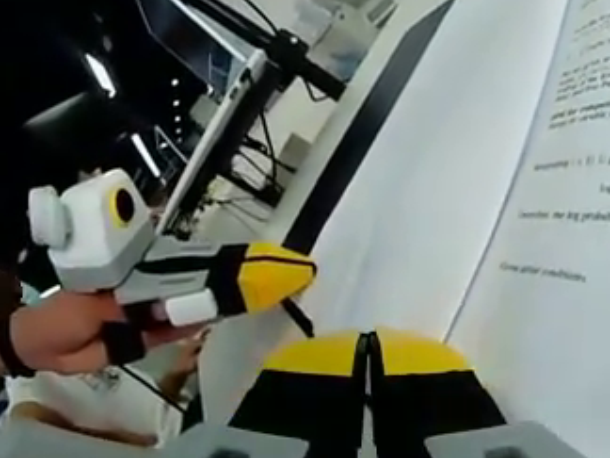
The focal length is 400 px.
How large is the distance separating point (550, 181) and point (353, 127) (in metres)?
0.305

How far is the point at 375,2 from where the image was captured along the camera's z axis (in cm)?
282.7

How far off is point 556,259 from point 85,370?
1.022 ft

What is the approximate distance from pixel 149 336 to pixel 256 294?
0.098 m

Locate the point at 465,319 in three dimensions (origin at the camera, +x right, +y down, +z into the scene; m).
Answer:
(0.046, 0.028, 0.108)

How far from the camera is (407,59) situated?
1.121 feet

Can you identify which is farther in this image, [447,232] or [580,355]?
[447,232]

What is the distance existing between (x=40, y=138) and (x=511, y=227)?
1747mm

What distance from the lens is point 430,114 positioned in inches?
8.64

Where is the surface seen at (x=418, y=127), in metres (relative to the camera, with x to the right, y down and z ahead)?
(0.068, -0.060, 0.225)

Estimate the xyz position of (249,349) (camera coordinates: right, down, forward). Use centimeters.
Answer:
(-4.7, 10.1, 32.0)

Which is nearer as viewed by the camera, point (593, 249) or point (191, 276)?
point (593, 249)

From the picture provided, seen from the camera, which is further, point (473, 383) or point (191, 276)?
point (191, 276)

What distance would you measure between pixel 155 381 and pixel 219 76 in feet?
2.517

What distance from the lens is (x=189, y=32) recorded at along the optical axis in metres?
0.500

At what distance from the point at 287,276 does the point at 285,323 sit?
37 mm

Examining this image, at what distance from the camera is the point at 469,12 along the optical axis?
0.249 metres

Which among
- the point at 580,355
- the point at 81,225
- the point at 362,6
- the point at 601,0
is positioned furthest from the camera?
the point at 362,6

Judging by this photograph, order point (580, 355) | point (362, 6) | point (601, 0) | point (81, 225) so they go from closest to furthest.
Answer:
point (580, 355) → point (601, 0) → point (81, 225) → point (362, 6)

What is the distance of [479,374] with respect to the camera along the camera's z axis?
9.2 cm

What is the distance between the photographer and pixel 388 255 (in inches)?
6.96

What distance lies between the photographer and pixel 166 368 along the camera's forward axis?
98.8 cm

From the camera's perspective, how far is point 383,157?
25.9cm
